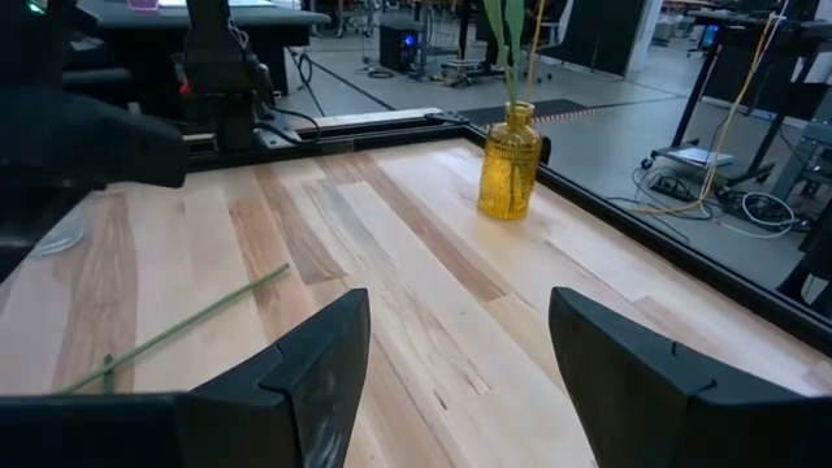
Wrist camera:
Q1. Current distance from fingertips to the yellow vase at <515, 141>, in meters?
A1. It's 0.391 m.

